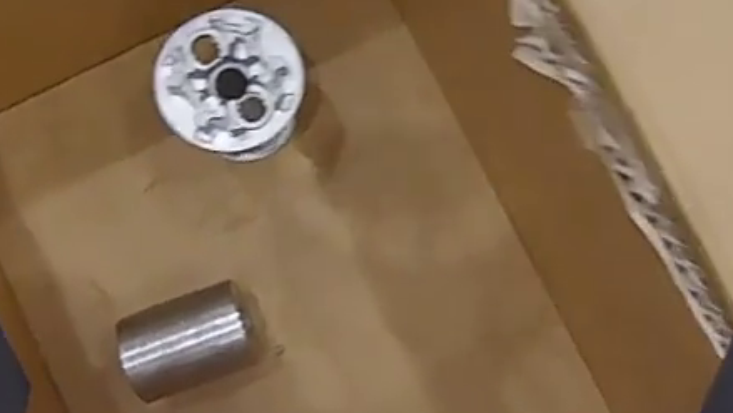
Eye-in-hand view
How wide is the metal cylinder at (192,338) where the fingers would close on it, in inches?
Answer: 1.4 inches.
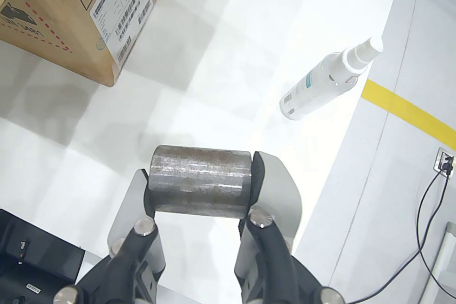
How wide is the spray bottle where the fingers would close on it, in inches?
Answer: 1.5 inches.
